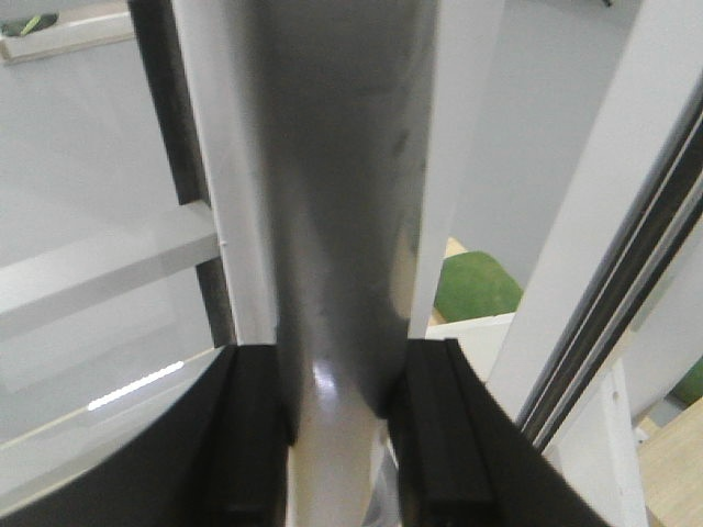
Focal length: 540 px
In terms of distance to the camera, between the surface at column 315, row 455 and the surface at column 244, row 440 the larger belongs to the surface at column 315, row 455.
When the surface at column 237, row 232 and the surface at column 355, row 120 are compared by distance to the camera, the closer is the surface at column 355, row 120.
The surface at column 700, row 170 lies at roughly 303 mm from the camera.
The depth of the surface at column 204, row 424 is 82 mm.
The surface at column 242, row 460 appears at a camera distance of 81 mm.
